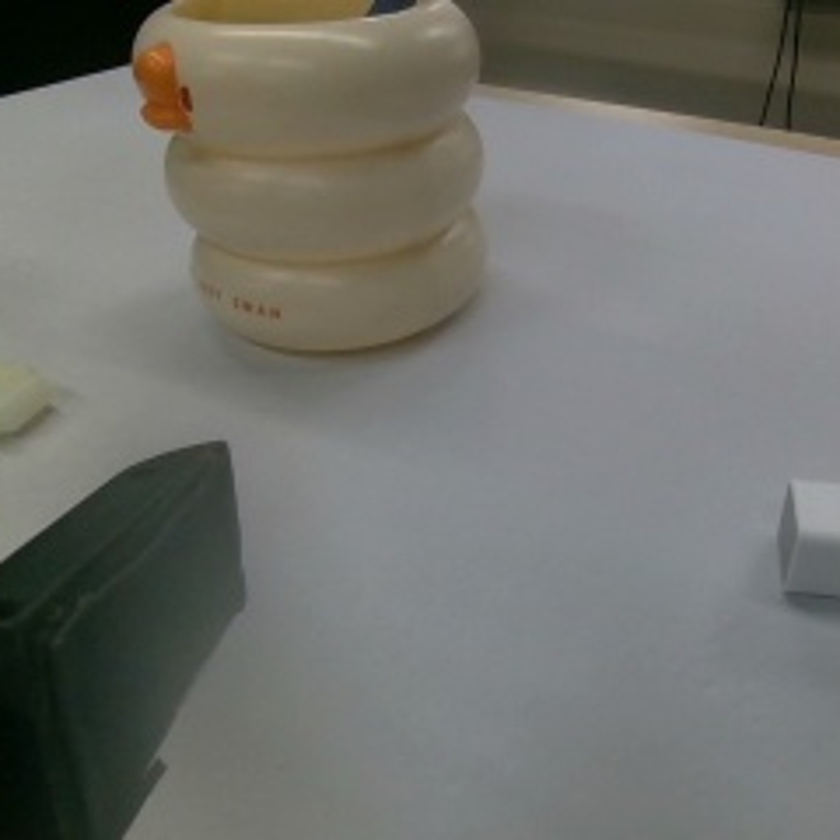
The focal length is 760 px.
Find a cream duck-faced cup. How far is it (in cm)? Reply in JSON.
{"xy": [306, 92], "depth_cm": 19.6}
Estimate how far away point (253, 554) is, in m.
0.182
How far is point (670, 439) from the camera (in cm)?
21.5
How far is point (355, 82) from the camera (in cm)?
19.9
